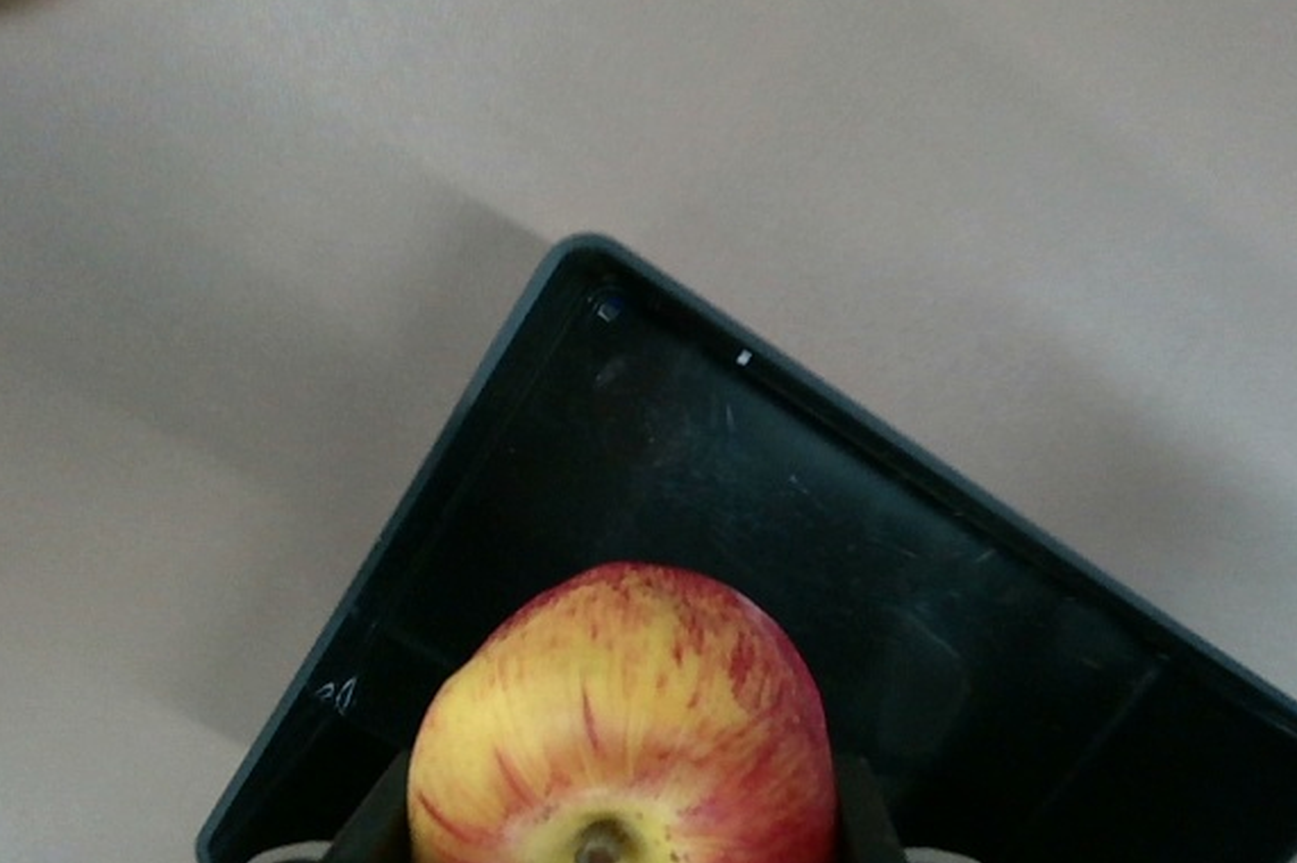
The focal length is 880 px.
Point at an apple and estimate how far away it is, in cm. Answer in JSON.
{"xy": [623, 786], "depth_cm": 12.1}
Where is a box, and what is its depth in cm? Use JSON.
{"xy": [930, 591], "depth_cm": 36.4}
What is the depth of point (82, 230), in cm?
32.7
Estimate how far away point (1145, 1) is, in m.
0.32
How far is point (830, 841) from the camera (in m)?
0.13
